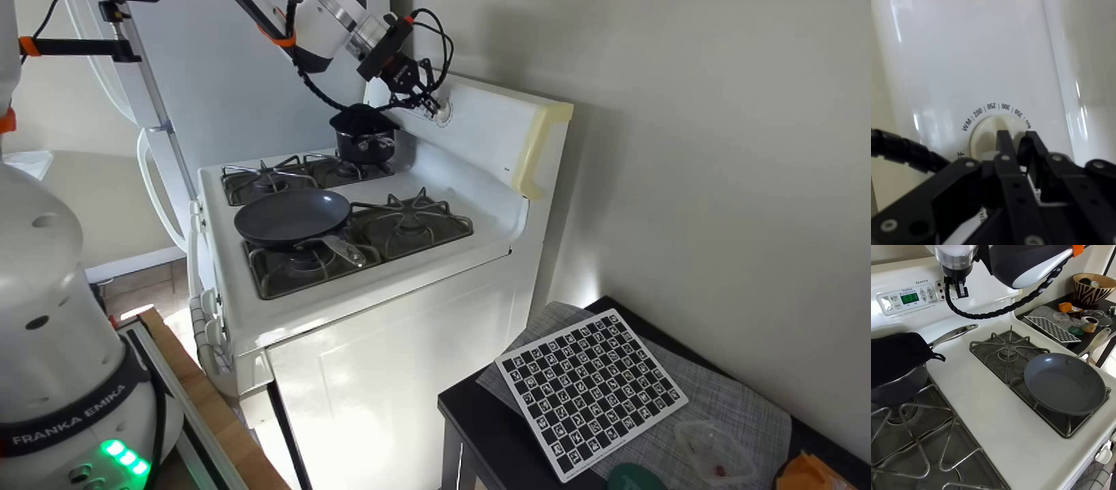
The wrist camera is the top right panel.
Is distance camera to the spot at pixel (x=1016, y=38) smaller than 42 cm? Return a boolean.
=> True
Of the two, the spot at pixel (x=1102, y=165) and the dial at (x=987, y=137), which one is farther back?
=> The dial at (x=987, y=137).
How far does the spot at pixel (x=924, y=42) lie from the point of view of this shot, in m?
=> 0.169 m.
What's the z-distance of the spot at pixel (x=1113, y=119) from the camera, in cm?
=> 33.3 cm.
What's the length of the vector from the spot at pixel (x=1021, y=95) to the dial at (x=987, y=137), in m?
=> 0.050 m.
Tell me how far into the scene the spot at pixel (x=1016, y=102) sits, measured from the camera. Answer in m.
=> 0.204 m.
